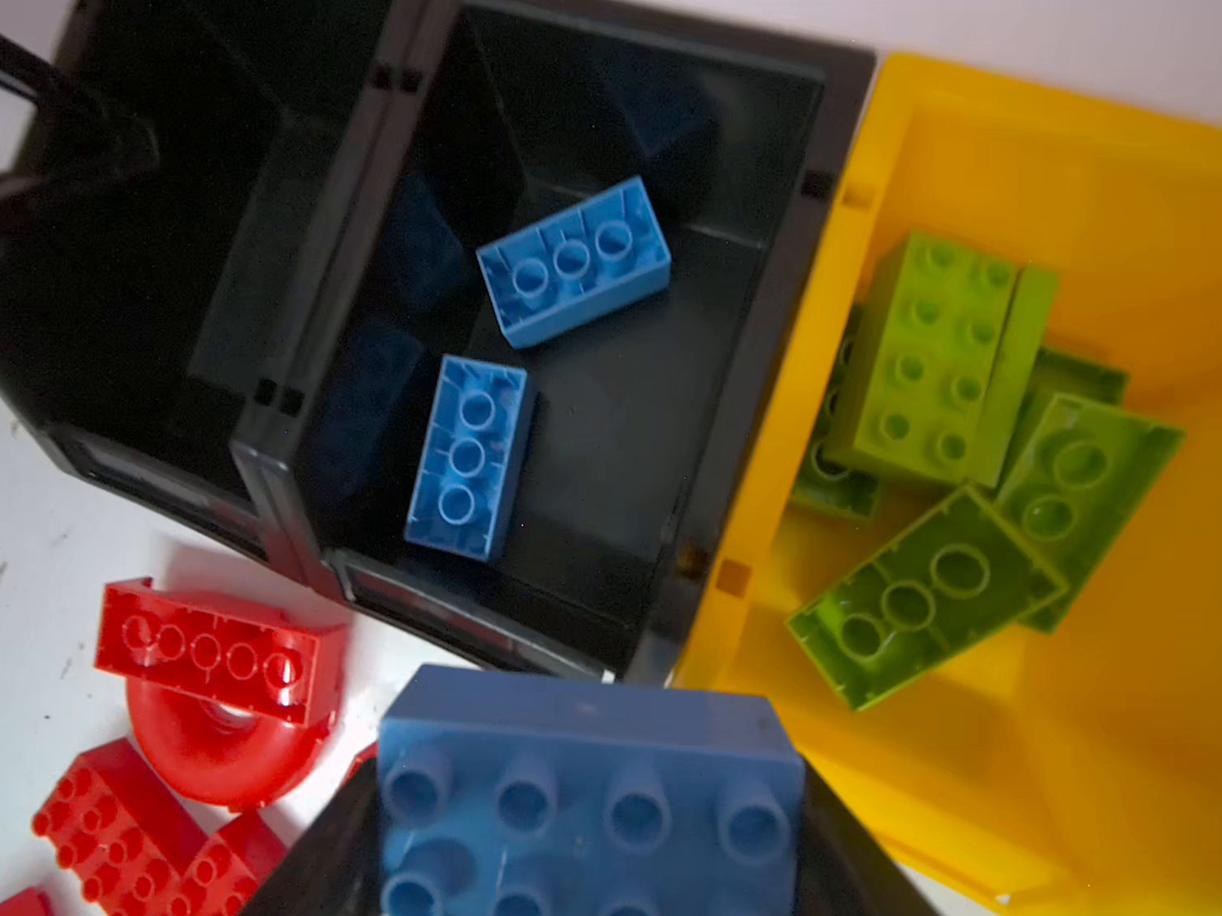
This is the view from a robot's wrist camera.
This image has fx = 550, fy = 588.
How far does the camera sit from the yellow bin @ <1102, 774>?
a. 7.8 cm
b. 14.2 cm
b. 14.2 cm

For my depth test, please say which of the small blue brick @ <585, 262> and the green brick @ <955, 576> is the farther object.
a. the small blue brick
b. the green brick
a. the small blue brick

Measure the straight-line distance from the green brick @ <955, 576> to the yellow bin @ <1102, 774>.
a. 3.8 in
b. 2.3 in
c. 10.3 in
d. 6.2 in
b. 2.3 in

